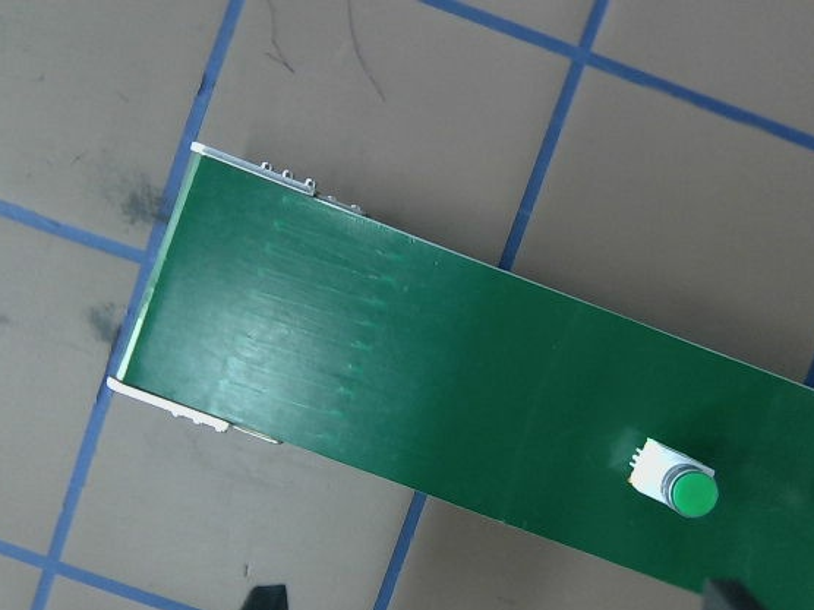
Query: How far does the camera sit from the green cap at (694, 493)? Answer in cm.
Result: 37.4
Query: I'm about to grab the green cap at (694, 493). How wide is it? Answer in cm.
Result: 2.6
